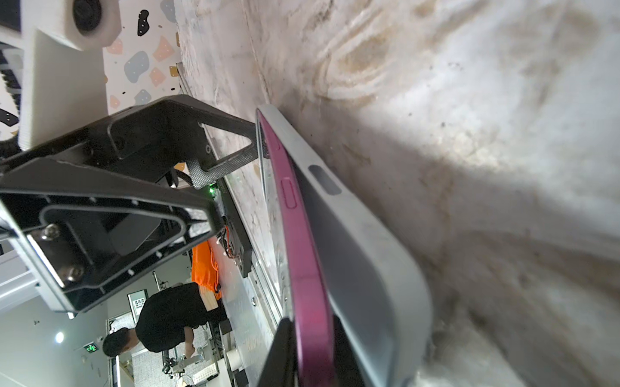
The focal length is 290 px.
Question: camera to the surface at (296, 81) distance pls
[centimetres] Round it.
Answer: It's about 15 cm away.

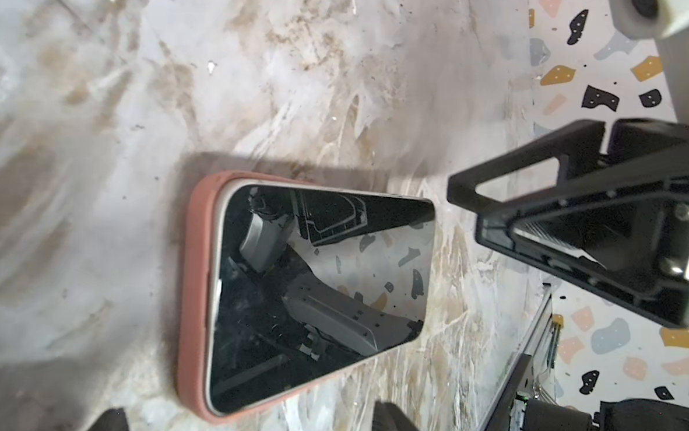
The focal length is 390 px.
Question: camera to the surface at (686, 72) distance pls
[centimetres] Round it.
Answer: It's about 20 cm away.

